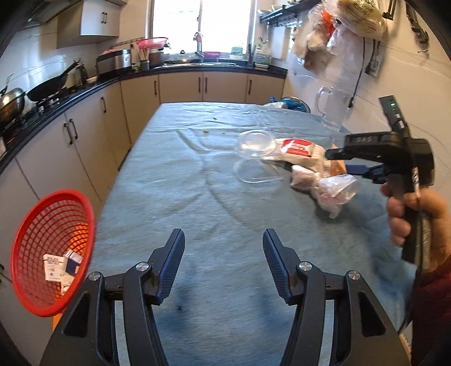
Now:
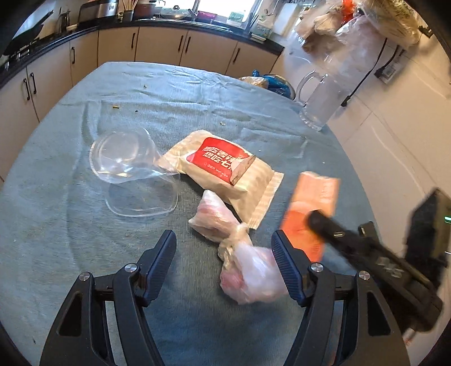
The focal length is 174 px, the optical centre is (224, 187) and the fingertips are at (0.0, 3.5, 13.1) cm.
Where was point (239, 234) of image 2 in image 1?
[318, 177]
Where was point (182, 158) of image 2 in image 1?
[276, 151]
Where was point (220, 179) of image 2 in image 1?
[303, 156]
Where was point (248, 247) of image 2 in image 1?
[325, 178]
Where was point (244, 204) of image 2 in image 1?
[319, 166]
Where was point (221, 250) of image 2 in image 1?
[313, 191]
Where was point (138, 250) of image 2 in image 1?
[274, 200]
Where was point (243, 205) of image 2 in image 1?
[318, 167]
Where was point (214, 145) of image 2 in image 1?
[291, 142]
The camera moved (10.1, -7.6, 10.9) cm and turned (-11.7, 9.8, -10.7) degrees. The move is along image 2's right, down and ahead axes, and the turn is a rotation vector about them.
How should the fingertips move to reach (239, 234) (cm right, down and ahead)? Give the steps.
Match in image 1: (318, 177)
Lens distortion: significant, but it mostly cancels in the depth
Corrected for the turn = (318, 177) rotated by (11.7, -9.8, 10.7) degrees = (288, 157)
Disparity in y = 157 - 234 = -77 px
Pixels from centre = 157 - 187 = -30 px
Depth = (focal length * move down - pixels from centre * move ahead) / disparity = (174 * (-7.6) - (-30) * 10.9) / (-77) = (-1322.4 - (-327)) / (-77) = -995.4 / (-77) = 12.9 cm
Right of the camera = (x - centre x) * depth / focal length = (239 - 224) * 12.9 / 174 = 1.1 cm
Down from the camera = (y - centre y) * depth / focal length = (234 - 187) * 12.9 / 174 = 3.5 cm
From the fingertips = (right, down, depth) - fingertips = (1.1, 3.5, 12.9) - (0.0, 3.5, 13.1) = (1.1, 0.0, -0.2) cm
Between the fingers? yes
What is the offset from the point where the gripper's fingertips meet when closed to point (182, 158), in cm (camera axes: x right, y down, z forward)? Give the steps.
Match in image 1: (276, 151)
Lens distortion: too large to triangulate
Depth by eye ~ 17.3 cm
Right of the camera ~ -4.3 cm
Down from the camera ~ -3.0 cm
From the fingertips = (right, down, depth) - fingertips = (-4.3, -3.0, 17.3) - (0.0, 3.5, 13.1) = (-4.3, -6.5, 4.2) cm
Between the fingers? no
